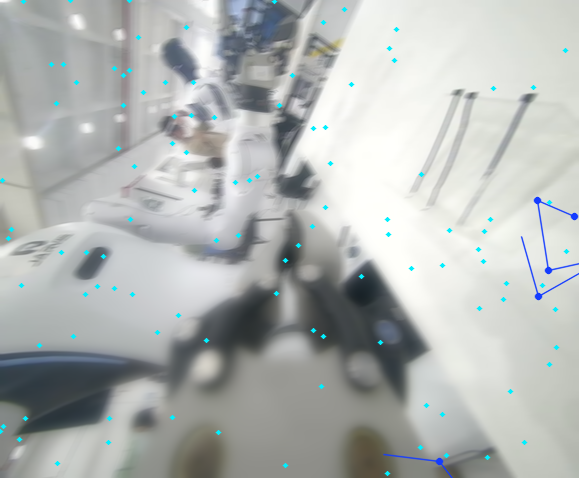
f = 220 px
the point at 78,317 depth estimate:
1 foot
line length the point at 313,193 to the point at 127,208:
6 feet
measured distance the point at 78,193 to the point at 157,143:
7 feet
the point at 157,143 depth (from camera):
17 feet
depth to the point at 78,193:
13 feet
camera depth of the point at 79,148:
13 feet
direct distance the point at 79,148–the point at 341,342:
20 feet
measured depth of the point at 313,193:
7 feet
